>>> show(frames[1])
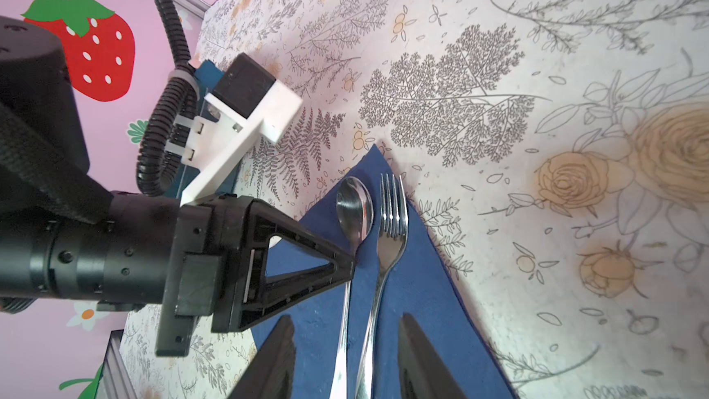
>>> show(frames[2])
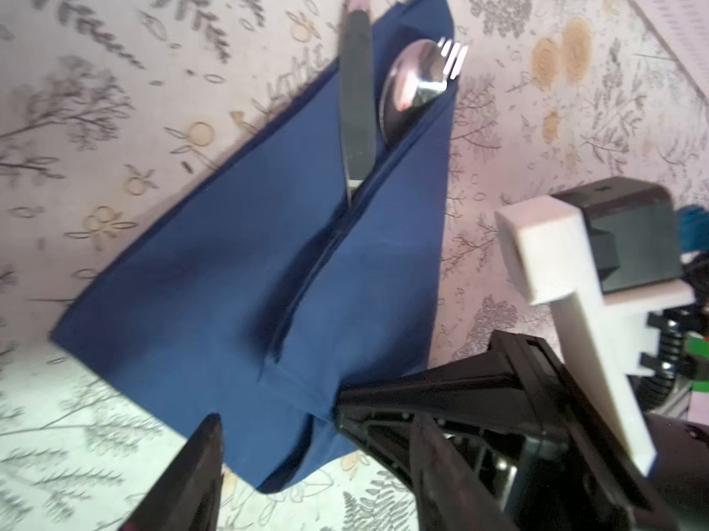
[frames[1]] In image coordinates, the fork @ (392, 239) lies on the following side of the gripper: right.
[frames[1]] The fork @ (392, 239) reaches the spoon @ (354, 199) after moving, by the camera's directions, 2.5cm to the left, 2.3cm up and 1.7cm forward.
